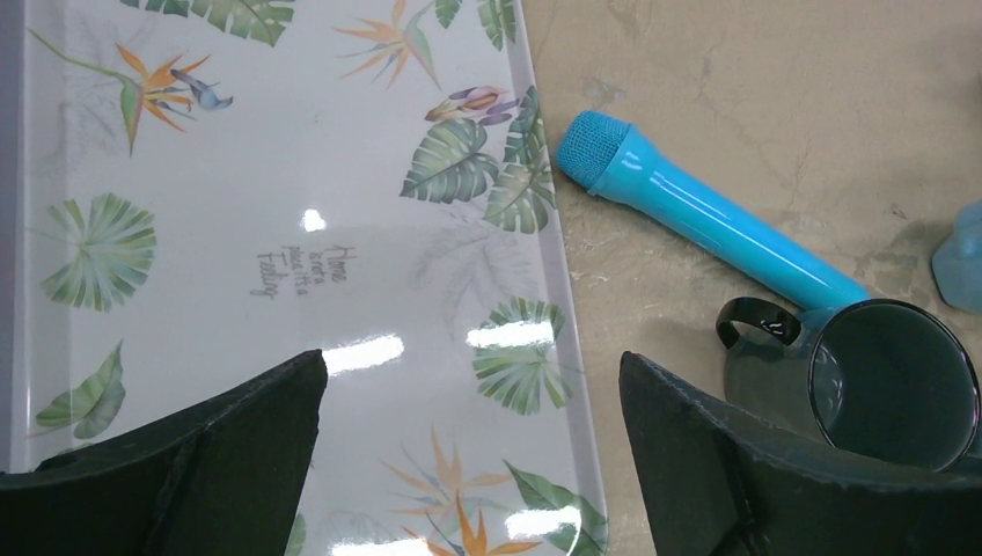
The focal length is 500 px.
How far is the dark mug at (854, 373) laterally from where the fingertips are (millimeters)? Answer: Right 232 millimeters.
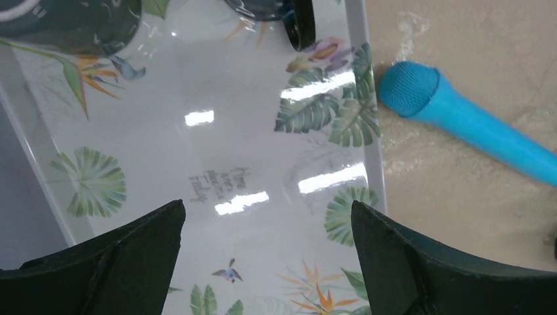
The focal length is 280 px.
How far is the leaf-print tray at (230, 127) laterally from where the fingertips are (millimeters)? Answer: Left 40 millimeters.
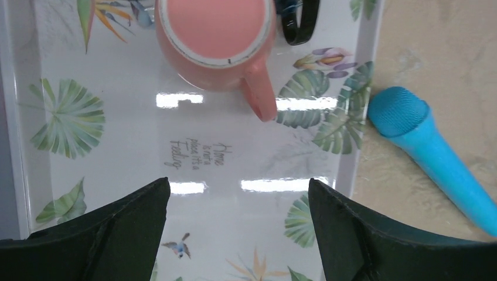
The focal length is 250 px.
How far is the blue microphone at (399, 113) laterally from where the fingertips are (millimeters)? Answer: Right 139 millimeters.
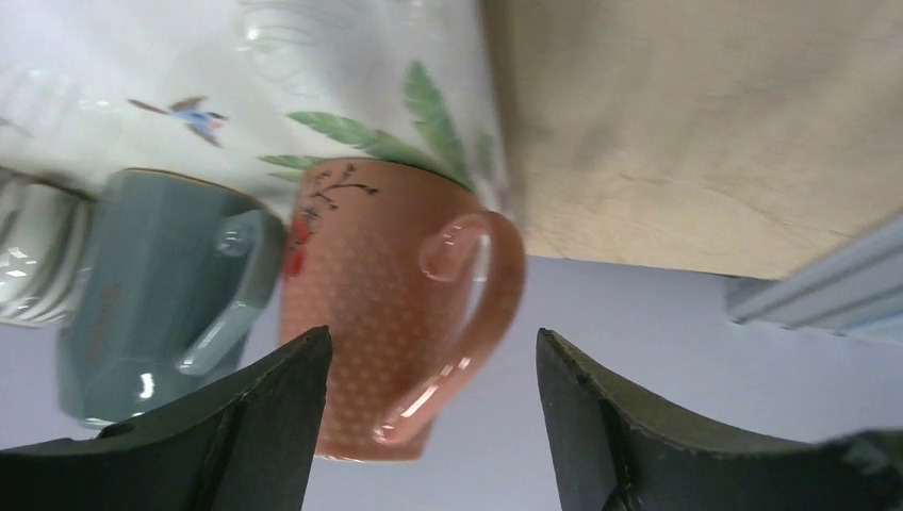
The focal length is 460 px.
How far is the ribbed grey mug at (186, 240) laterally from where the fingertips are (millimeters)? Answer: Left 112 millimeters.
